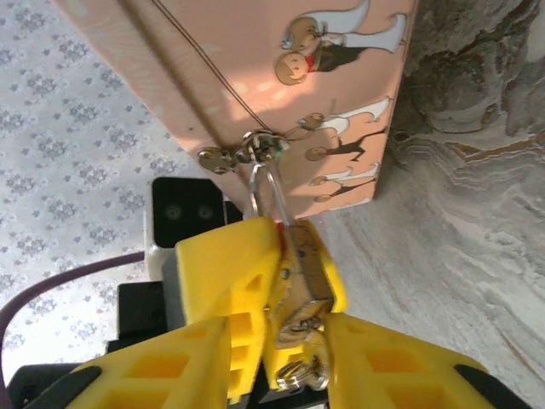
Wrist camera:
**How must the padlock located at (301,270) translate in the camera frame (left/right, up/down, forward/back) to arrive where the key located at (294,373) is?
A. left: 0 millimeters, up: 44 millimeters, forward: 32 millimeters B. left: 0 millimeters, down: 44 millimeters, forward: 32 millimeters**
B.

**the spot where the pink tin located at (281,68) is: what camera-relative move (left/right, up/down, forward/back) gets the padlock located at (301,270) there?
A. left: 5 millimeters, up: 60 millimeters, forward: 15 millimeters B. left: 5 millimeters, down: 60 millimeters, forward: 15 millimeters**
A.

